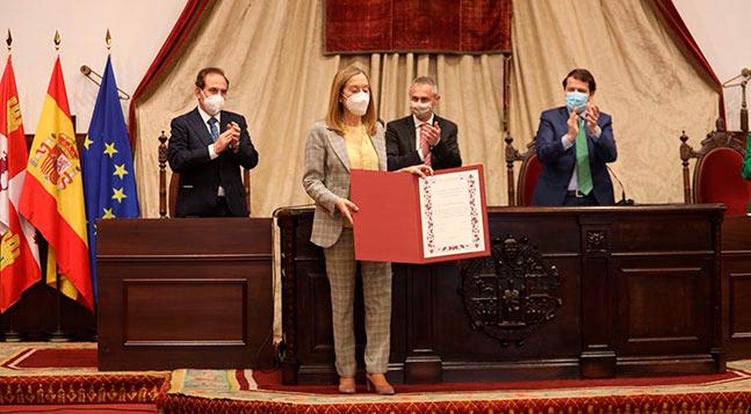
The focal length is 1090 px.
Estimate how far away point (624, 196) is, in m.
5.293
